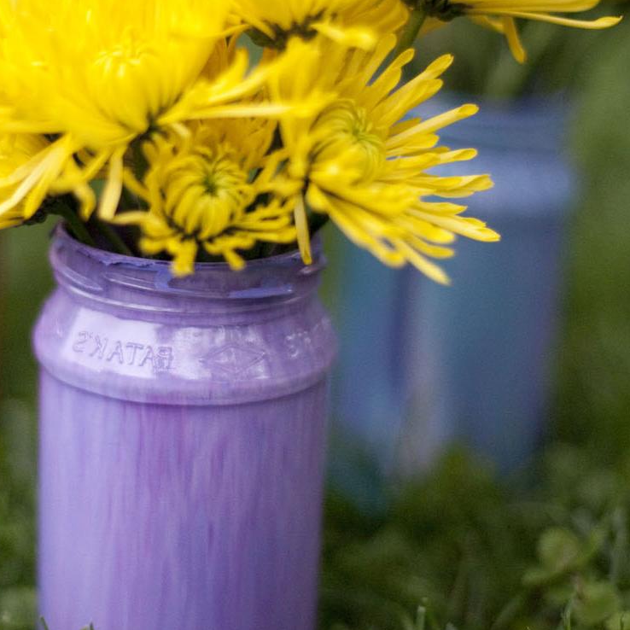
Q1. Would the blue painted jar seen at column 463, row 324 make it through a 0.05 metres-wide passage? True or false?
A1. False

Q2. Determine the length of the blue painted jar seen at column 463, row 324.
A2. It's 0.169 metres long.

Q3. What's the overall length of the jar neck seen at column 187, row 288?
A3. Best guess, 0.070 metres.

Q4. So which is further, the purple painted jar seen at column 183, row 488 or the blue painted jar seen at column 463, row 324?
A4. The blue painted jar is the farther one.

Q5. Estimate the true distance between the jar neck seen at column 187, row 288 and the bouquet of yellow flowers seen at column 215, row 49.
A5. The distance is about 0.064 metres.

